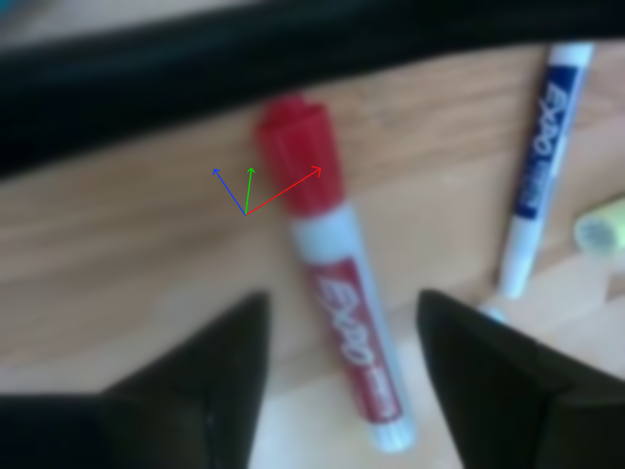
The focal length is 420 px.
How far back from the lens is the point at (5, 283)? 94 mm
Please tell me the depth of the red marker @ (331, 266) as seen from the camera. 109 mm
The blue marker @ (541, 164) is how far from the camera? 138 mm
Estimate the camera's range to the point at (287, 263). 121 mm
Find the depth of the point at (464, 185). 137 mm
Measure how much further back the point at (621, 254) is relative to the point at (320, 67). 80 mm
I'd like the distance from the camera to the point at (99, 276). 102 mm
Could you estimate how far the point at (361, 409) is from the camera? 138 mm
